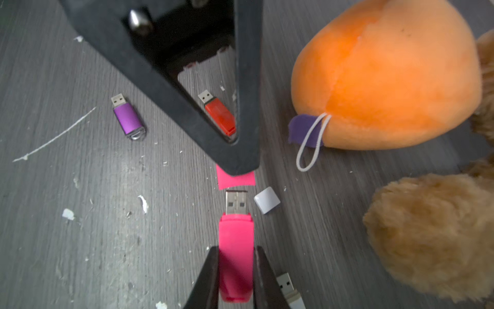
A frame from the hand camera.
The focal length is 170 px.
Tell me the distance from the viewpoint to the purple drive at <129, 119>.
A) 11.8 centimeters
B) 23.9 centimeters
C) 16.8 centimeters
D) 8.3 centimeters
C

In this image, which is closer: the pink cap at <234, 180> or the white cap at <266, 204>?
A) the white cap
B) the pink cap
B

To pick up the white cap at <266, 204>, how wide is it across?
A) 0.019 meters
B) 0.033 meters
A

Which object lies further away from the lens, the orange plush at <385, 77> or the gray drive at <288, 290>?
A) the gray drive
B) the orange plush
A

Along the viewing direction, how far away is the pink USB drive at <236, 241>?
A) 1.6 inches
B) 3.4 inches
B

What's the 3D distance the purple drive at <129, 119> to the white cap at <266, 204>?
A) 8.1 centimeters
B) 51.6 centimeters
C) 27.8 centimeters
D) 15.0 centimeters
D

